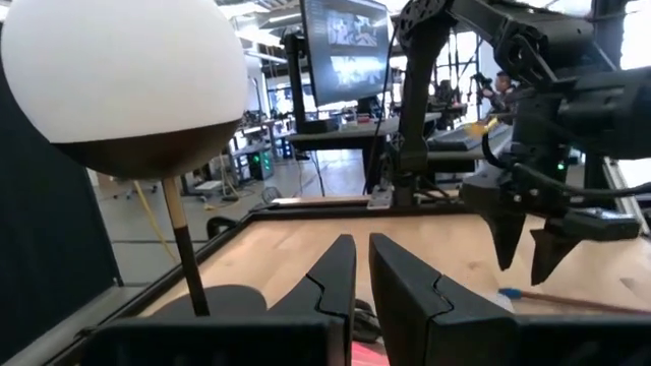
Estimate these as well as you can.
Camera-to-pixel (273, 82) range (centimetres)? around 502.8 centimetres
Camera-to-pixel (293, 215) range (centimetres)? around 78.9 centimetres
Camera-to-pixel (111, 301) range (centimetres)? around 229.4 centimetres
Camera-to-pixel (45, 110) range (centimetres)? around 24.5 centimetres
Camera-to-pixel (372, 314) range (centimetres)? around 37.8 centimetres
